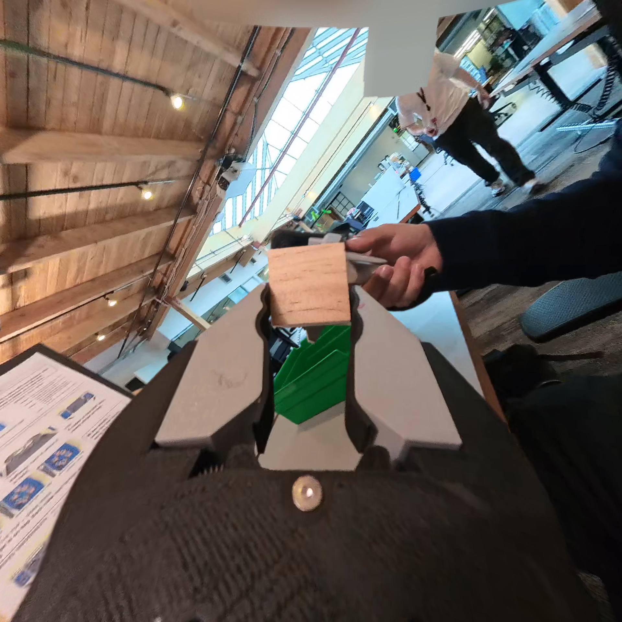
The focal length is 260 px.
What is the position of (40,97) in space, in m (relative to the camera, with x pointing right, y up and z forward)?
(-2.172, 1.711, 2.096)

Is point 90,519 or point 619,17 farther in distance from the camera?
point 619,17

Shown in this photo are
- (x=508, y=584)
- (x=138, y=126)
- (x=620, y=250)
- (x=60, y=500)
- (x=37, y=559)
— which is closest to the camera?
(x=508, y=584)

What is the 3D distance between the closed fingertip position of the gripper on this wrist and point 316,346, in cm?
59.0

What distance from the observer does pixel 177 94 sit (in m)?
2.823

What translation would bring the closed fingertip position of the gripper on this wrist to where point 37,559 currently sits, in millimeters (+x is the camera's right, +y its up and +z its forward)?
(-381, -361, 211)

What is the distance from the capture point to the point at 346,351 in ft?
2.280

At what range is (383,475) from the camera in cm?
5.2

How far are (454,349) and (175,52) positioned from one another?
3.953m

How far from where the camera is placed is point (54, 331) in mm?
4491

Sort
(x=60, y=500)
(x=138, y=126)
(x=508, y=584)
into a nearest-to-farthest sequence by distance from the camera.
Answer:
1. (x=508, y=584)
2. (x=60, y=500)
3. (x=138, y=126)

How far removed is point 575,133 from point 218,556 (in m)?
3.629

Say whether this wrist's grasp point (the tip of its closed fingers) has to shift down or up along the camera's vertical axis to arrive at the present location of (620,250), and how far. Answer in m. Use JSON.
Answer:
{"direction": "up", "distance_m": 0.049}

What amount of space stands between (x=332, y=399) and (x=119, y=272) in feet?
17.980

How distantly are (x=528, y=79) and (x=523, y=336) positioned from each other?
8.764ft

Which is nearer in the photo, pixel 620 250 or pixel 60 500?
pixel 620 250

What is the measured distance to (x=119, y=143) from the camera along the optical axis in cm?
280.2

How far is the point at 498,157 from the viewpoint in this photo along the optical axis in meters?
2.383

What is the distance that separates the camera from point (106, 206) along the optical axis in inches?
135.33

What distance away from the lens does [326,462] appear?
422mm

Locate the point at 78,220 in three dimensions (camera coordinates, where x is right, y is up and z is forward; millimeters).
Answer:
(-2888, 1121, 3243)

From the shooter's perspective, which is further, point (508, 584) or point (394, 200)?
point (394, 200)

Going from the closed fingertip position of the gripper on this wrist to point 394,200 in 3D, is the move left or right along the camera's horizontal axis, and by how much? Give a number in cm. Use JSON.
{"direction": "right", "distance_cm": 100.1}

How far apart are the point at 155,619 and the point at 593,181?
17.78 inches

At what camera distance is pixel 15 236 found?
2.737 meters

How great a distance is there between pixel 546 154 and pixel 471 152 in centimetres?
66.4

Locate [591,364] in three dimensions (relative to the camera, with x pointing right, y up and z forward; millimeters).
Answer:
(1004, -193, 934)
